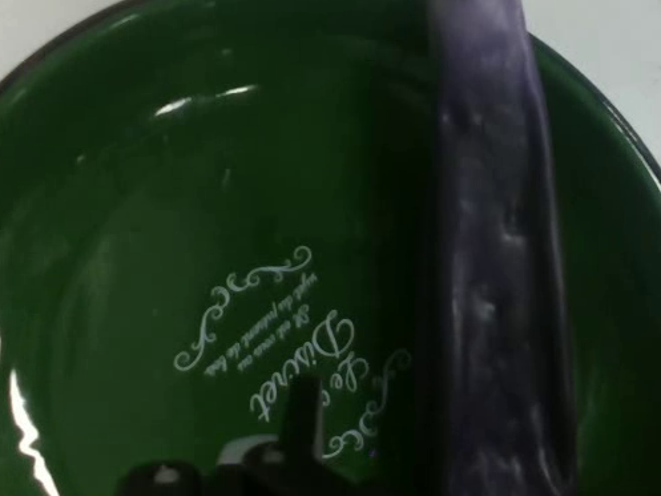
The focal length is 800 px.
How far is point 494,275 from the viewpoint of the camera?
0.663 feet

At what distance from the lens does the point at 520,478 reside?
7.62 inches

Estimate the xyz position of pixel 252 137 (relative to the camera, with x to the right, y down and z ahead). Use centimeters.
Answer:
(-2.4, -3.5, 25.3)

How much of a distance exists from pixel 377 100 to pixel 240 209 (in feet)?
0.18

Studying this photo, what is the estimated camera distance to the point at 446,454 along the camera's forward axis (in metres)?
0.20

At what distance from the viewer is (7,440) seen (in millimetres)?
224

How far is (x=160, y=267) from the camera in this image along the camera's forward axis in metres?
0.25

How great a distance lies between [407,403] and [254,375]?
4.6 centimetres

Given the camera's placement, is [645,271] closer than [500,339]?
No

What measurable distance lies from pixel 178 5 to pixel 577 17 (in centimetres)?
13.8

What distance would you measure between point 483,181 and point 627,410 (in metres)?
0.08

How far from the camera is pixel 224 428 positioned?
236 mm

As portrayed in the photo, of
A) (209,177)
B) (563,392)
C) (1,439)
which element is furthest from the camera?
(209,177)

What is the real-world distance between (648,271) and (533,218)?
0.163ft

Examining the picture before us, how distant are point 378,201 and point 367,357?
1.90 inches

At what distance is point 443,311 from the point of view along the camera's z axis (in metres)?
0.20

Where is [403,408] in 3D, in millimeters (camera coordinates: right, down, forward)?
(22, 48, 238)

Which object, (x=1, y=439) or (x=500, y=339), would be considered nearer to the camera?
(x=500, y=339)

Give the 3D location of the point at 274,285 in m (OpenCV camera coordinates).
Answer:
(-0.017, 0.011, 0.246)

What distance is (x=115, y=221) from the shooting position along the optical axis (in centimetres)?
24.6

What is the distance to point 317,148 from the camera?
0.25 meters

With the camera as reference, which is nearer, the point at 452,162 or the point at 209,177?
the point at 452,162

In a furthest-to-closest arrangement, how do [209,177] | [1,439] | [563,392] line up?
[209,177] → [1,439] → [563,392]
